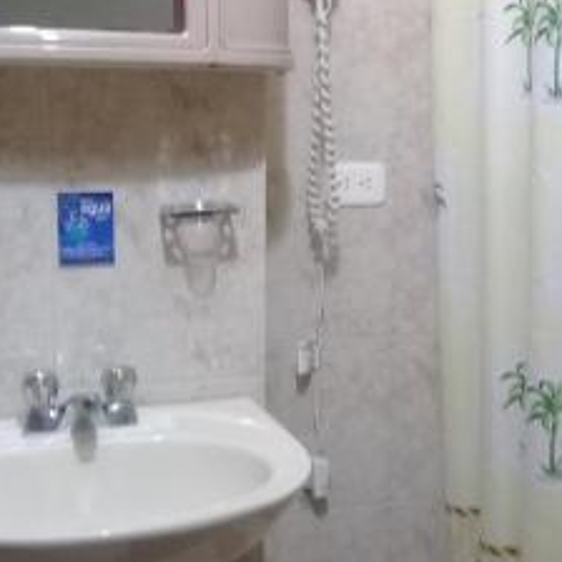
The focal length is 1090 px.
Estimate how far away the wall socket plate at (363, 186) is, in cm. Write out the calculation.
Opposite edges: (334, 183), (386, 183)
Real span ≈ 9.0 cm
Span in the image = 386 - 334 = 52 px
Distance from the camera = focal length * real span / span in the image = 1090 * 9.0 / 52 = 188.7 cm
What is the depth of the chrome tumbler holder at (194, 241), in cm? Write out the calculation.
Opposite edges: (198, 199), (198, 295)
Real span ≈ 14.6 cm
Span in the image = 295 - 199 = 96 px
Distance from the camera = focal length * real span / span in the image = 1090 * 14.6 / 96 = 165.8 cm
